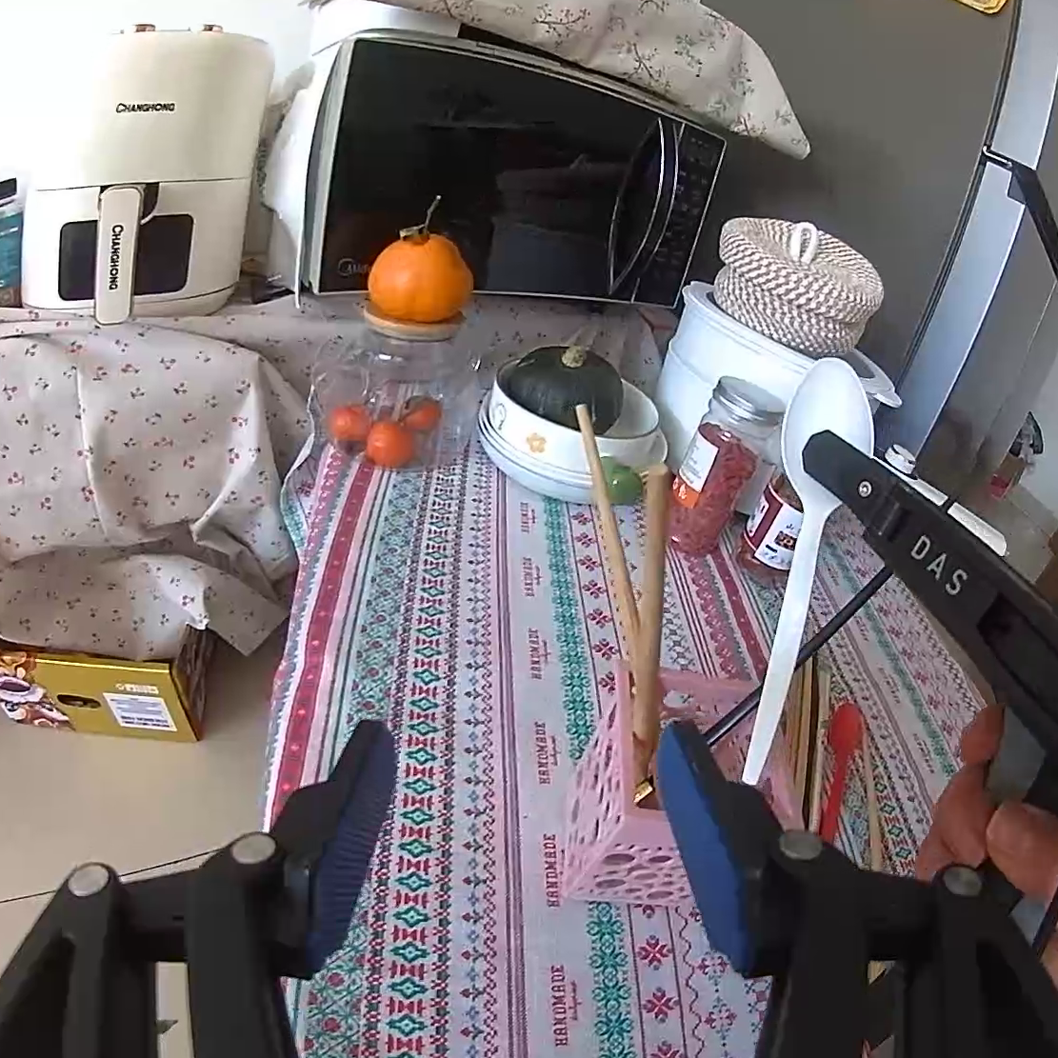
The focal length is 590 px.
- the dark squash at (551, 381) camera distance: 18.0 inches.
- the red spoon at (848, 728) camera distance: 14.3 inches.
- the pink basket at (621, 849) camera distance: 8.4 inches.
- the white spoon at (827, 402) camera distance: 7.4 inches.
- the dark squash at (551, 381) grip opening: 3.9 inches.
